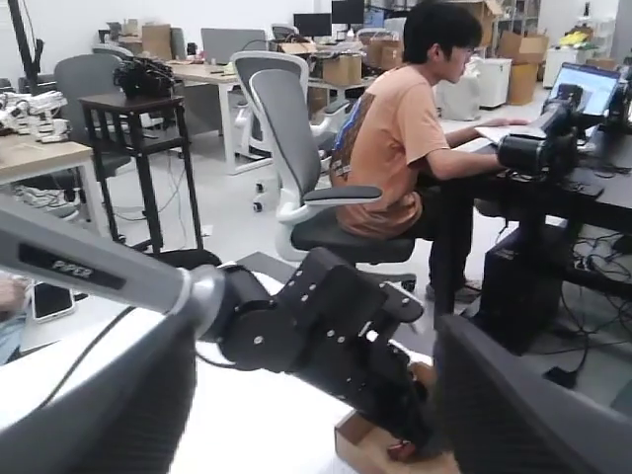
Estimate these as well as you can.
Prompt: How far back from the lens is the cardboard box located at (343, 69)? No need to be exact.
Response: 135 in or so.

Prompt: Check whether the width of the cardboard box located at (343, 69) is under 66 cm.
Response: Yep.

